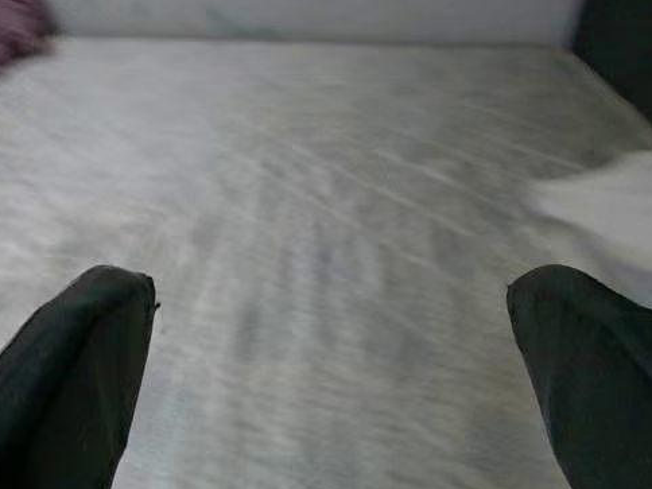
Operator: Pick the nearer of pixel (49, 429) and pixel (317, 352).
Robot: pixel (49, 429)
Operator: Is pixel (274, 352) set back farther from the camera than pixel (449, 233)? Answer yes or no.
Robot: no
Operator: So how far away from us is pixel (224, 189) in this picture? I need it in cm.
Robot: 76.3
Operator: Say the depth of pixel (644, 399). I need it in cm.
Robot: 7.0
